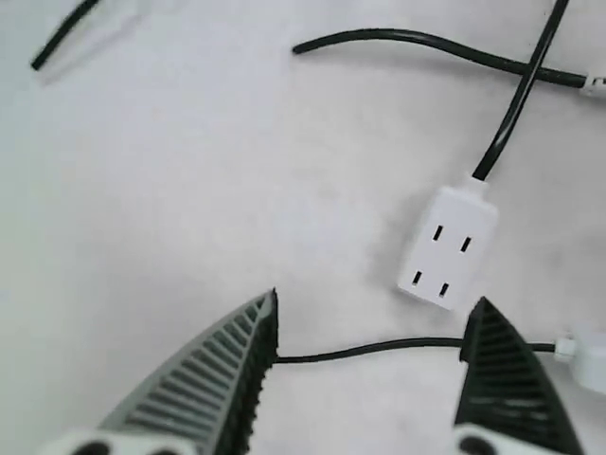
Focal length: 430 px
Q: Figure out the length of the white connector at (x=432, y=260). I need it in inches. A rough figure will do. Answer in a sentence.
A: The length of the white connector at (x=432, y=260) is about 2 in.
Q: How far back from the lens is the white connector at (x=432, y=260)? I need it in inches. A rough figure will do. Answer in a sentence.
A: The camera is separated from the white connector at (x=432, y=260) by 7 in.
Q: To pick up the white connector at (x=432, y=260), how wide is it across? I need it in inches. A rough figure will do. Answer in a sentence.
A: The estimated width of the white connector at (x=432, y=260) is 1 in.
